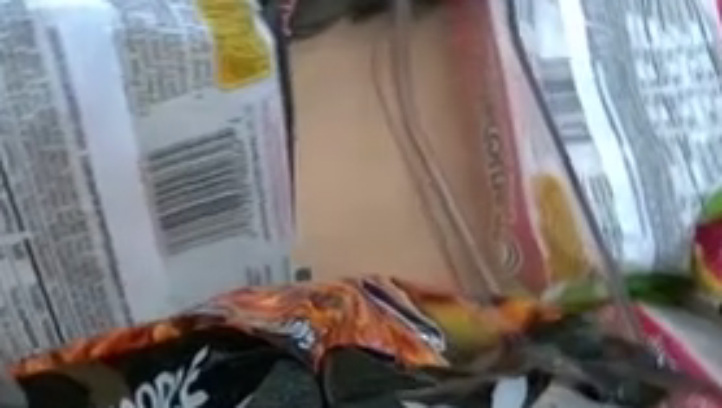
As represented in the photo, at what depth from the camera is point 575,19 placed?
29.5 centimetres

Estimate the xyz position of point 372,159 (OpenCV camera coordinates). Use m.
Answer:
(0.003, -0.015, 0.295)

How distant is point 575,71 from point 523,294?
75 mm

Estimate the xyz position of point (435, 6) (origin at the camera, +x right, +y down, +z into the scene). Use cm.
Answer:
(2.4, -6.9, 30.7)

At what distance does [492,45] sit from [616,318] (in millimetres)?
97

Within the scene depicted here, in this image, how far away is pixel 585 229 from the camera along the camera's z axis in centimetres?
27.8

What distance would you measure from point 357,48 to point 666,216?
0.382ft

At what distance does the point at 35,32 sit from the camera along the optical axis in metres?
0.15

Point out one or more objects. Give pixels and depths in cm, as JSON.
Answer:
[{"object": "black Maruchan packet", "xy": [22, 126], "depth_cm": 15.8}]

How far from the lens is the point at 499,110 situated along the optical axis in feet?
0.94

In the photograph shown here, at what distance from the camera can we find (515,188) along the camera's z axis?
28.3 centimetres

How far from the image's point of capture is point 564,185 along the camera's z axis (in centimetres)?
27.9

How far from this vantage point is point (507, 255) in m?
0.29

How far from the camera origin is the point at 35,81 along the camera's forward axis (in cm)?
15.6

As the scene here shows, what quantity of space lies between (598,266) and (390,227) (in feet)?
0.22
